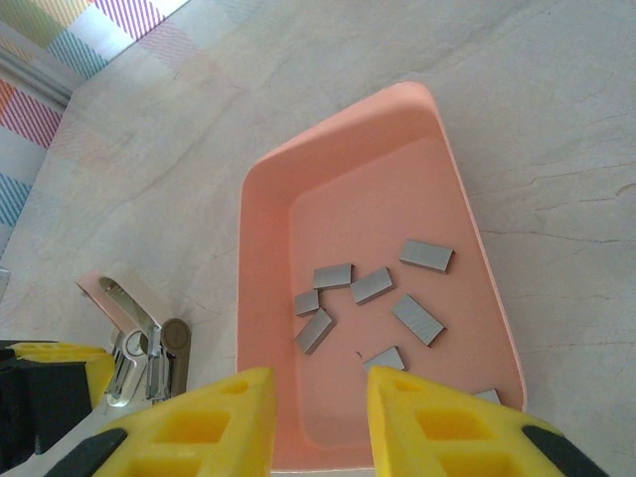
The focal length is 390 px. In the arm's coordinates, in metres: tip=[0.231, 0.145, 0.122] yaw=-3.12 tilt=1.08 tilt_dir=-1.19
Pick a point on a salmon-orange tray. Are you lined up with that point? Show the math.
Salmon-orange tray: at (263, 249)
Going straight down, the gripper lands at: (455, 418)
Gap right in the picture ≈ -0.095 m
Gap up in the picture ≈ 0.101 m
Picture right, in the arm's axes = (cos(yaw), sin(yaw)) = (cos(-3.12), sin(-3.12)) = (-1.000, -0.022)
Picture up, in the arm's axes = (-sin(yaw), cos(yaw)) = (0.022, -1.000)
Move = gap right × picture right + gap up × picture up = -0.095 × (-1.000, -0.022) + 0.101 × (0.022, -1.000) = (0.097, -0.099) m
Target = tip + move = (0.231, 0.145) + (0.097, -0.099) = (0.328, 0.046) m
Length of the move = √(0.097² + (-0.099)²) = 0.139 m
Lined up (within 0.02 m)? 0.139 ≥ 0.02, so no
